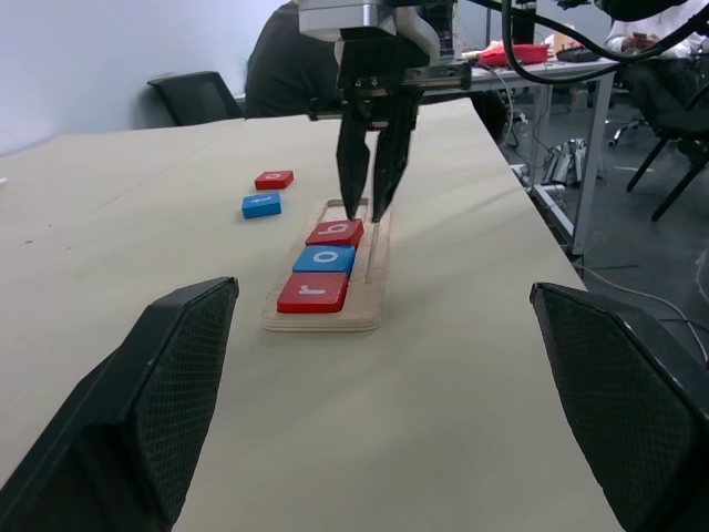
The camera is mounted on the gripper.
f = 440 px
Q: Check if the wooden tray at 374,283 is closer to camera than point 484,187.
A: yes
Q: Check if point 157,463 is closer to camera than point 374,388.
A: yes
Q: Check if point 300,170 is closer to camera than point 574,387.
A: no
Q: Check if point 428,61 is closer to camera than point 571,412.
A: no
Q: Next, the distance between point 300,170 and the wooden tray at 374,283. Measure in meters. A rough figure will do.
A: Estimated: 0.27 m.
